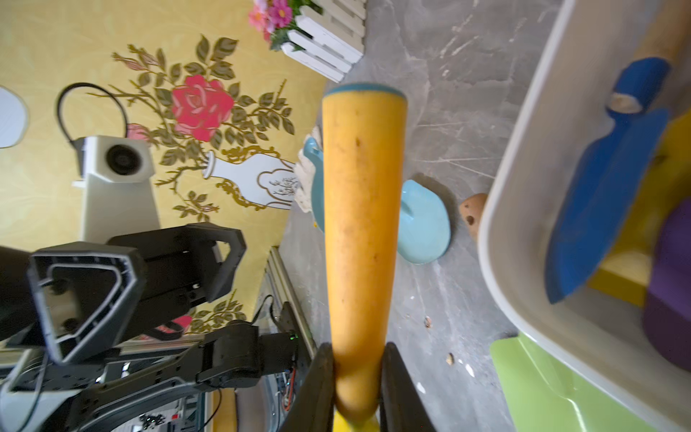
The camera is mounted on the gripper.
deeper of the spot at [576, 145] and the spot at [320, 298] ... The spot at [320, 298].
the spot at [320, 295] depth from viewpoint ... 420 mm.
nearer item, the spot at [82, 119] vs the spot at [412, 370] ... The spot at [412, 370].
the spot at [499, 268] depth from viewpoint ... 139 mm.
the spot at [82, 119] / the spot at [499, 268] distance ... 659 mm.
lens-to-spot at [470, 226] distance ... 187 mm.
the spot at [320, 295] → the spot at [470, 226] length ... 300 mm.
